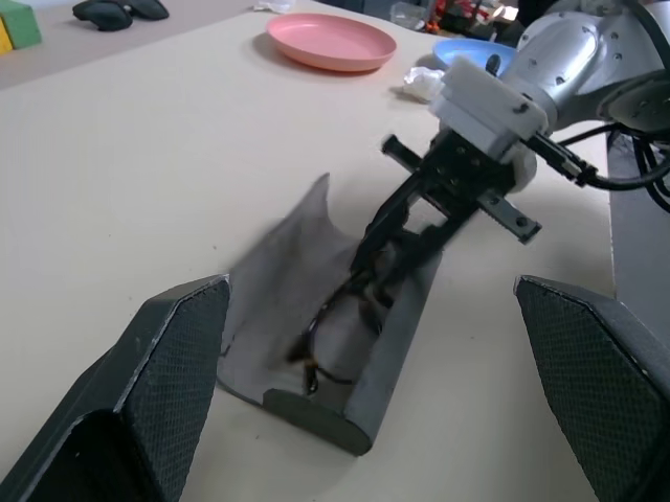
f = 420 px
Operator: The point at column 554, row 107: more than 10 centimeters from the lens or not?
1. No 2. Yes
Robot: 2
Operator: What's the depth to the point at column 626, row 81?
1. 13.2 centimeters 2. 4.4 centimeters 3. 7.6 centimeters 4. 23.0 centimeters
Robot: 4
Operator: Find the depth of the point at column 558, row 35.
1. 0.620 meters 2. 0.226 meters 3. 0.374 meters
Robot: 2
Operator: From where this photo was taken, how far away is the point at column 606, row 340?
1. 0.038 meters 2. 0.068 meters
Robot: 2
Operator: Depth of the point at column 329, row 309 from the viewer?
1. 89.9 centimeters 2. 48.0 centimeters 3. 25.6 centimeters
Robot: 3
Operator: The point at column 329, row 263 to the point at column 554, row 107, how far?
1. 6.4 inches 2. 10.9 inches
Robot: 1
